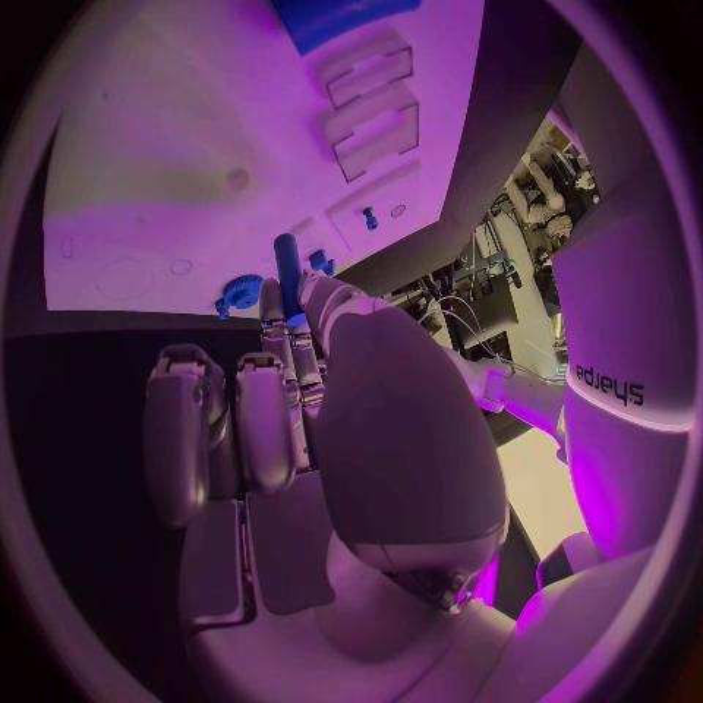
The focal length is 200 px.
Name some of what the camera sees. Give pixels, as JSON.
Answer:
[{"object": "short blue peg", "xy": [287, 270]}]

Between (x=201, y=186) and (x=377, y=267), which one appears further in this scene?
(x=377, y=267)

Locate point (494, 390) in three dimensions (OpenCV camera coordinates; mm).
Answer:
(371, 80, 412)

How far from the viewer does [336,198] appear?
180 millimetres

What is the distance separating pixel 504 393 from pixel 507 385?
0.02 meters

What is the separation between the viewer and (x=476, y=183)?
226 mm

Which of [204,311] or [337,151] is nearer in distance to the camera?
[337,151]

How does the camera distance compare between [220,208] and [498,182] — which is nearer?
[220,208]

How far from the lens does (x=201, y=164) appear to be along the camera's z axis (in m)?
0.09

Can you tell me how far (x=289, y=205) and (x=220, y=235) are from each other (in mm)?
70

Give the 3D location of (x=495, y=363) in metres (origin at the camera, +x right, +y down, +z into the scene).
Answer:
(0.386, 0.027, 0.426)

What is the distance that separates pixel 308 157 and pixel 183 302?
0.21 metres

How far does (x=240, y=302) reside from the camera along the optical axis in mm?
247

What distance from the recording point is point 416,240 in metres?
0.36

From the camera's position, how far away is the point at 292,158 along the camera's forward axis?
4.68 inches

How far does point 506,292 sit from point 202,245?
5.500ft

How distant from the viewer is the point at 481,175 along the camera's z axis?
0.21 meters

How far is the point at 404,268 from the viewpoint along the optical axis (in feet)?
1.67
